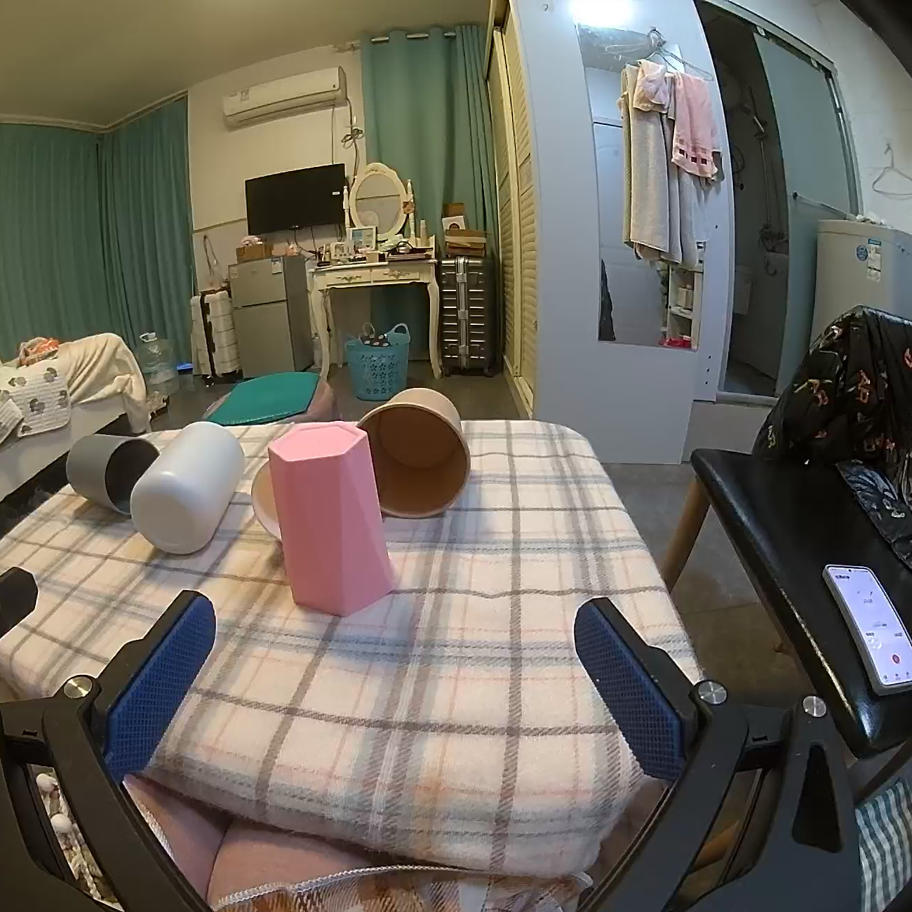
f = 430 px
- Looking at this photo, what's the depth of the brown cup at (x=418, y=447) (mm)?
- It's about 379 mm away.
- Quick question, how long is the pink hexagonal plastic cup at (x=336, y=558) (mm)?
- Probably 108 mm.
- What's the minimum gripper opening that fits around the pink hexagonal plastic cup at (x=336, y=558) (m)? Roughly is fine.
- My estimate is 0.05 m.
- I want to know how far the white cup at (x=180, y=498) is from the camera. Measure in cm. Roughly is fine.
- Maybe 27 cm.
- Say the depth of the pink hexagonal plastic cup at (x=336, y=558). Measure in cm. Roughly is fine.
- Roughly 22 cm.
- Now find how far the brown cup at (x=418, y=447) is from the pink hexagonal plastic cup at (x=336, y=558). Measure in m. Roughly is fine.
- Roughly 0.18 m in a straight line.
